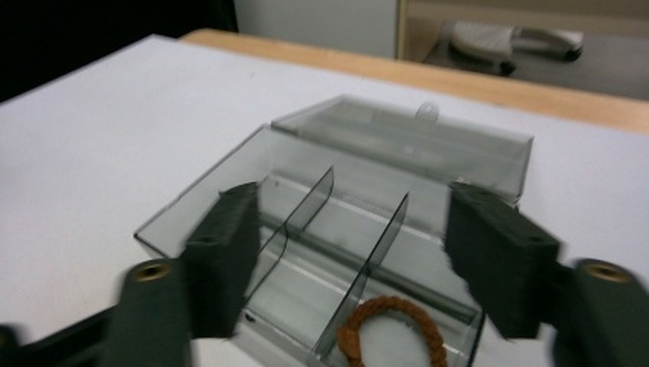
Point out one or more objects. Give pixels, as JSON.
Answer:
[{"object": "smoky grey see-through box", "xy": [291, 164]}, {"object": "reddish-brown twisted cord ring", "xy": [392, 329]}]

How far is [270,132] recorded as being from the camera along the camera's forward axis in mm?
256

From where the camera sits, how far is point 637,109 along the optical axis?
0.325m

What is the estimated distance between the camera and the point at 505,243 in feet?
0.244

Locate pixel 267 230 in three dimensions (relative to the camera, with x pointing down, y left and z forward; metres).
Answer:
(0.032, 0.039, 0.234)

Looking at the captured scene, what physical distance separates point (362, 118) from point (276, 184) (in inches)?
4.43

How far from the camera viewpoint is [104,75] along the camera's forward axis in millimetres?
468

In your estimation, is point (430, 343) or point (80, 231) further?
point (80, 231)

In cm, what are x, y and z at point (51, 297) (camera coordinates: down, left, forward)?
(7.4, 17.8, 21.6)

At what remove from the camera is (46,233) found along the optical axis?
257 mm

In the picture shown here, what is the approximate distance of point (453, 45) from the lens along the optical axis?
66.43 inches

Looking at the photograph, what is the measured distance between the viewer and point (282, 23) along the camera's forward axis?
155.5 centimetres

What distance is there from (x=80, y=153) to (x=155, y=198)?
0.418 ft

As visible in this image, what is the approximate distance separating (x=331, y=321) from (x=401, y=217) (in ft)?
0.289

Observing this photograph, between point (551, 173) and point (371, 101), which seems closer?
point (551, 173)

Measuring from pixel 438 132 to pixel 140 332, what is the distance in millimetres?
288

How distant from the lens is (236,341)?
18.4 centimetres

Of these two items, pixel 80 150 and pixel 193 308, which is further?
pixel 80 150
